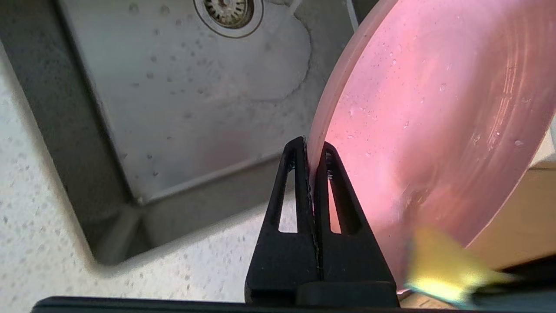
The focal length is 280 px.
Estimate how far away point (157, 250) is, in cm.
23.8
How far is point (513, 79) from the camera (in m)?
0.183
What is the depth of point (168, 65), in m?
0.449
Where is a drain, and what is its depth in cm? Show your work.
Location: (232, 16)
Endpoints: (201, 18), (261, 18)
Span in pixels = 261 - 201 = 60 px
Physical span: about 10.9 cm
Distance from the camera = focal length * physical span / span in pixels = 280 * 10.9 / 60 = 50.9 cm
